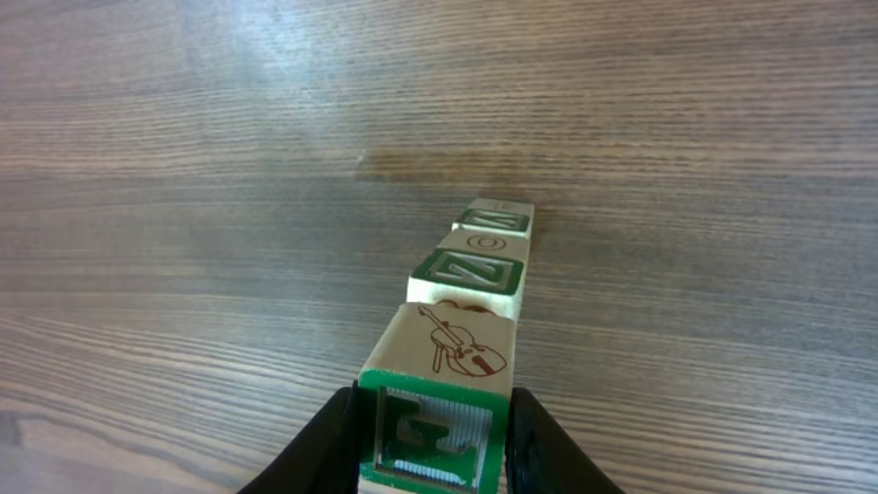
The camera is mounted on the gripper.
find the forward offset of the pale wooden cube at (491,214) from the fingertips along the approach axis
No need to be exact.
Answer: 11 centimeters
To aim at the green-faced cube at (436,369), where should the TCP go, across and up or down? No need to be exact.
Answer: 0 centimeters right / 1 centimeter up
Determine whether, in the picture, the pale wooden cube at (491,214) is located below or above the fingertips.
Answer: above
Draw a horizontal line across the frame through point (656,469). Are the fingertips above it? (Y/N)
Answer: Y
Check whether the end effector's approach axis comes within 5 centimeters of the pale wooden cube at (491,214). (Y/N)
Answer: Y
